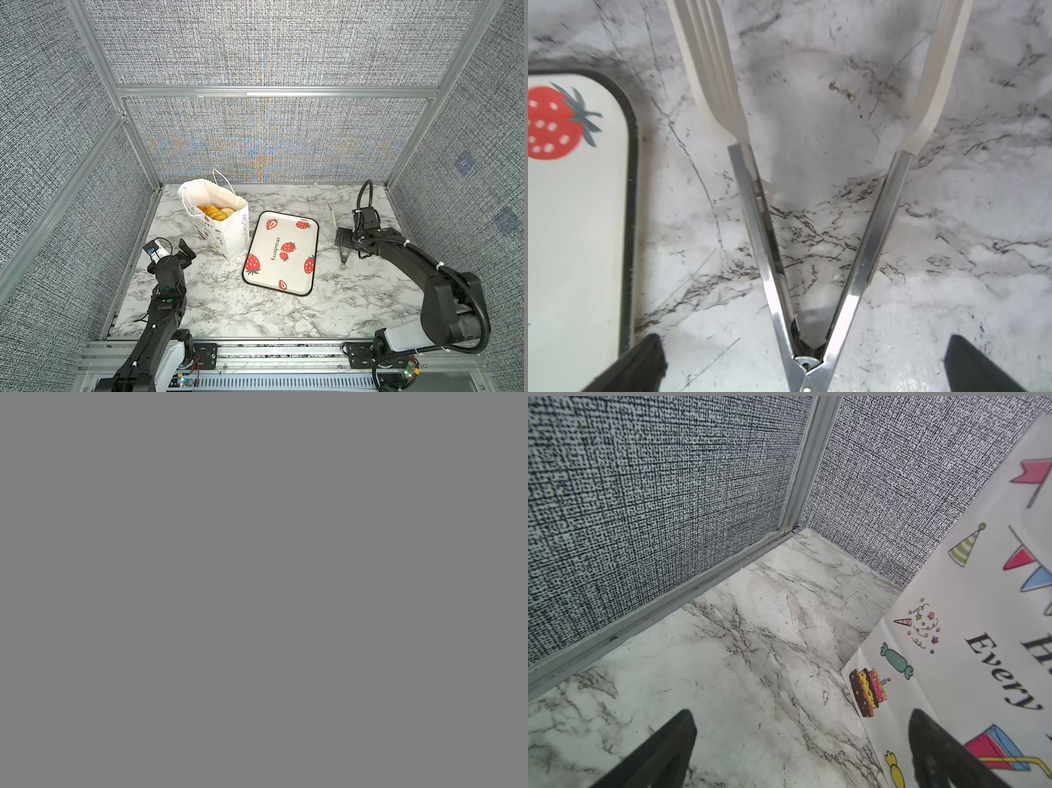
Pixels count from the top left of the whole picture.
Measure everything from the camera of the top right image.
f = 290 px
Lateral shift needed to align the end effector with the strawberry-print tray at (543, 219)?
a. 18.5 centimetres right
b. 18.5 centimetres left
b. 18.5 centimetres left
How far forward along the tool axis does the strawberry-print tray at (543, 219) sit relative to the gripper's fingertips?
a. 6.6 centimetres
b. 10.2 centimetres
b. 10.2 centimetres
